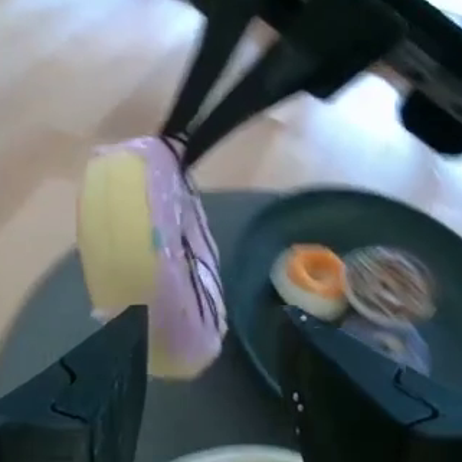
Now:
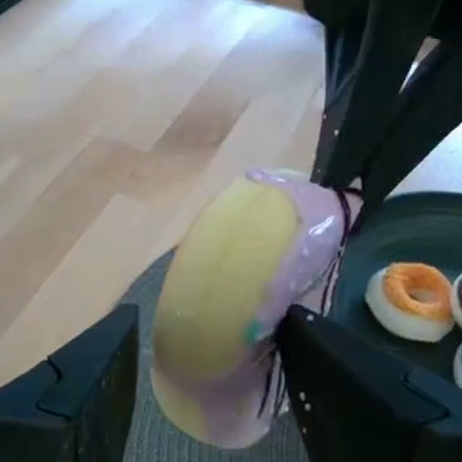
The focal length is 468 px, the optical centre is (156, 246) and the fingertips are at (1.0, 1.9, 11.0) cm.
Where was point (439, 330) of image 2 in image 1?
[334, 307]
